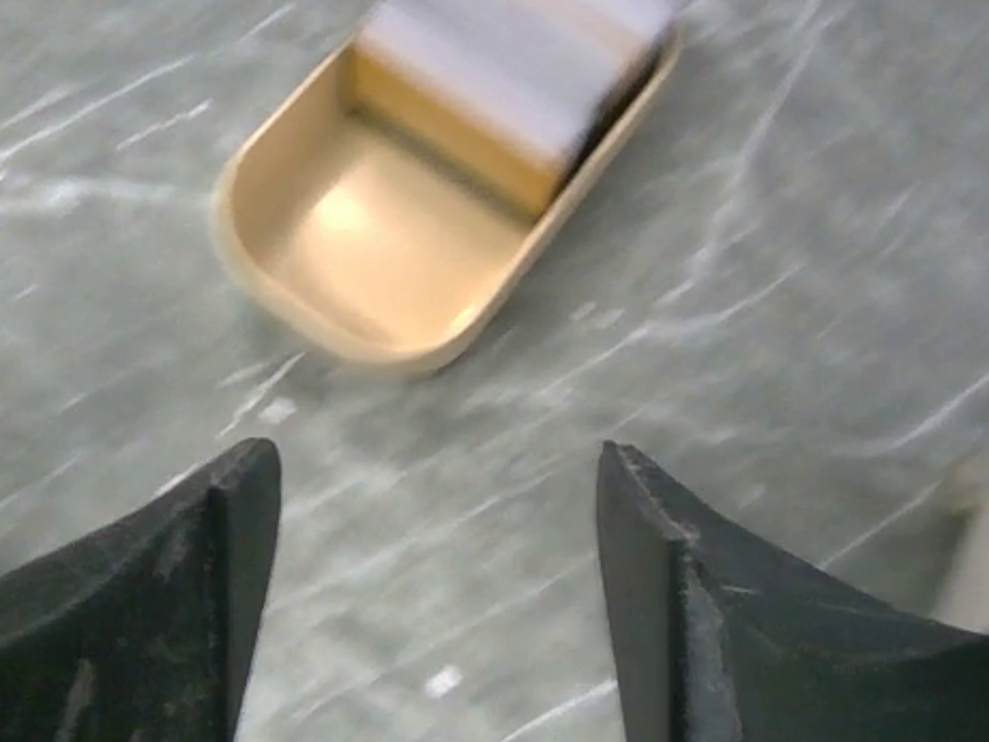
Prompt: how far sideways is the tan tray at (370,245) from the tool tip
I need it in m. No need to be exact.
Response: Around 0.03 m left.

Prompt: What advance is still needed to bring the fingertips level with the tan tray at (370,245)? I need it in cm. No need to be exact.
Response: Estimated 18 cm.

